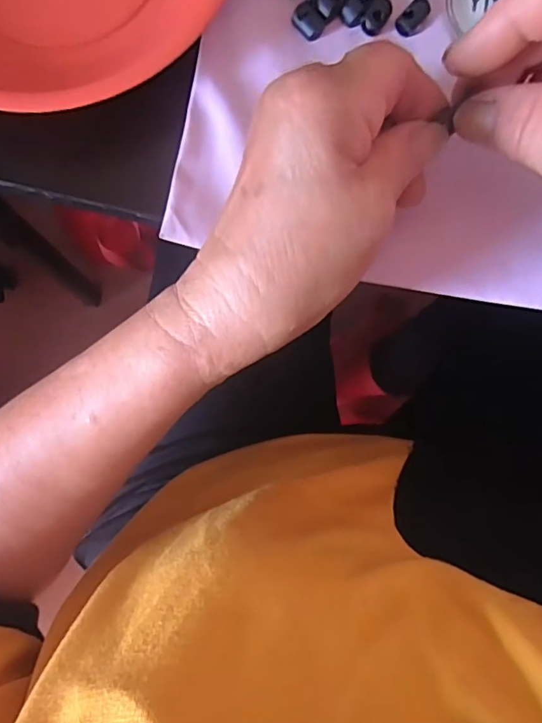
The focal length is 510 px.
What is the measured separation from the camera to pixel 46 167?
10.67 inches

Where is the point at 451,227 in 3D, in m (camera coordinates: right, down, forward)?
(0.084, -0.062, 0.258)

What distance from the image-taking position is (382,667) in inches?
6.26

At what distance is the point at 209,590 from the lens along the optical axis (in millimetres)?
173

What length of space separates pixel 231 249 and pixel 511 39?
0.364 feet

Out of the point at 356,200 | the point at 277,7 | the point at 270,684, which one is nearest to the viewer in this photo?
the point at 270,684

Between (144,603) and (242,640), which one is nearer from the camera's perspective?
(242,640)

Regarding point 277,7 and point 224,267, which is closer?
point 224,267

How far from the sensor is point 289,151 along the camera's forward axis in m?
0.17

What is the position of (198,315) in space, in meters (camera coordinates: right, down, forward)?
(-0.028, -0.016, 0.190)

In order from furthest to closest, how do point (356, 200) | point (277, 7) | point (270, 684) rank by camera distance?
point (277, 7)
point (356, 200)
point (270, 684)

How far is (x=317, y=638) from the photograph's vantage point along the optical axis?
0.527 feet

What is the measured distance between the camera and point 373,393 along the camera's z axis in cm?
85.3

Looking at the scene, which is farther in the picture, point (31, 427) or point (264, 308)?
point (31, 427)

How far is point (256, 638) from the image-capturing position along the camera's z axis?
15.8cm

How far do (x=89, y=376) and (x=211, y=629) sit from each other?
0.350ft

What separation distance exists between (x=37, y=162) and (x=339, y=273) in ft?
0.61

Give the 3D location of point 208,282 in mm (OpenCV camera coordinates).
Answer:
(-24, -28, 189)

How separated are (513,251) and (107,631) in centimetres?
24.3

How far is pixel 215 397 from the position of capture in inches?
14.85

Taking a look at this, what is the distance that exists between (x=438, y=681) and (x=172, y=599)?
91mm

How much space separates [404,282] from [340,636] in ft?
0.53

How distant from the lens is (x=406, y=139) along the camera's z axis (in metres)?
0.21
